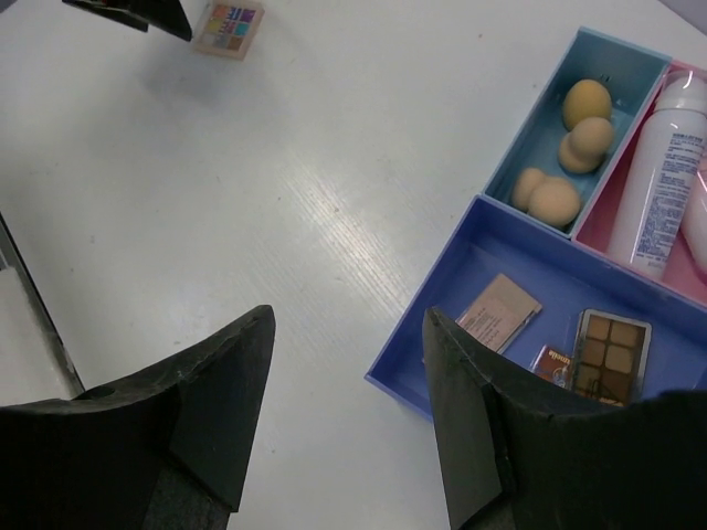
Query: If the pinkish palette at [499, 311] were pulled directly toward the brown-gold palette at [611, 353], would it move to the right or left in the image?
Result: right
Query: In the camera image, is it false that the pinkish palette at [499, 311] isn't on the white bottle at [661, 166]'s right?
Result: no
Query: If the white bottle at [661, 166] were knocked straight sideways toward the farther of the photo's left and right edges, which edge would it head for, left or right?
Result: left
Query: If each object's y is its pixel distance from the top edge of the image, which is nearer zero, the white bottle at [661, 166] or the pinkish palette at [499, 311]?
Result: the white bottle
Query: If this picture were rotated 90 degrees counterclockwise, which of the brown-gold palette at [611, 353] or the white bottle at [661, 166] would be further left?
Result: the white bottle
